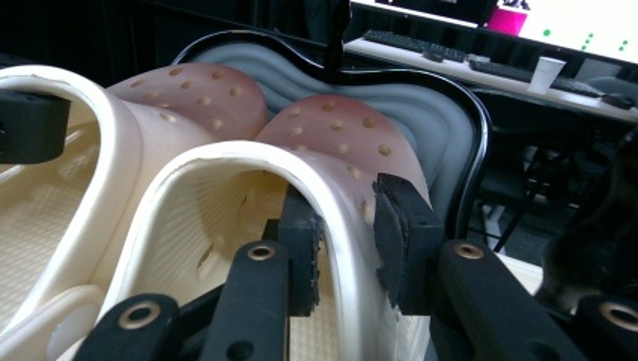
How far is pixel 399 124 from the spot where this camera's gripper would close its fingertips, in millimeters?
170

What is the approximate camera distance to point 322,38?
6.236ft

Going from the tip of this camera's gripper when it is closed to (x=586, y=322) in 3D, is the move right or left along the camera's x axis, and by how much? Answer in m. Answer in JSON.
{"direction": "right", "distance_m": 0.036}

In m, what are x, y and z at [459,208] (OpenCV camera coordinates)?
(0.097, 0.018, 0.223)

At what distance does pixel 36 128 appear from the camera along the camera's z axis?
3.47 inches

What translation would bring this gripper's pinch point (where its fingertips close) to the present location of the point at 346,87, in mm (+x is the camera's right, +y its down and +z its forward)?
(16, -88, 167)

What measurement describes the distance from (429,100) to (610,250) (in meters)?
0.21

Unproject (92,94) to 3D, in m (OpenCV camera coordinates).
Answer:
(-0.063, -0.024, 0.090)

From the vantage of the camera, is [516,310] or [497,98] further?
[497,98]

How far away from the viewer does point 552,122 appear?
3.579ft

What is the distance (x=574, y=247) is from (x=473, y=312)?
0.04 metres

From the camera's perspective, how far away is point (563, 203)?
5.233 feet

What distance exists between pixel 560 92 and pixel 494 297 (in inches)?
52.60

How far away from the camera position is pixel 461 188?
23.1 centimetres

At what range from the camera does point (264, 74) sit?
0.964 feet

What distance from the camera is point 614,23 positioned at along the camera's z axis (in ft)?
4.19

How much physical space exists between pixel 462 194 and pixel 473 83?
1.03 m

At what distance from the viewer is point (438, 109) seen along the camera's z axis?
266mm

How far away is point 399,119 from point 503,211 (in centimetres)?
149.4

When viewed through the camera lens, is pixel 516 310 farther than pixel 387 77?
No

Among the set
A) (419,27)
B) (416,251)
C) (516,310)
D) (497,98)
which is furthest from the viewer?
(419,27)

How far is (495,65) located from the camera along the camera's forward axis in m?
1.25

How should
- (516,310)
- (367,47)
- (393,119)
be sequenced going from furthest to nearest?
(367,47) → (393,119) → (516,310)

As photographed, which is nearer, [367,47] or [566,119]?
[566,119]

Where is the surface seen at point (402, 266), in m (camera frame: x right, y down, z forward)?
(0.020, 0.020, 0.075)

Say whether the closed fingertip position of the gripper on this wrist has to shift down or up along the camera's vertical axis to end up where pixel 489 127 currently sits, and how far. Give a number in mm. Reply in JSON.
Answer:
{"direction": "up", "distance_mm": 50}

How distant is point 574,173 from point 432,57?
35.46 inches
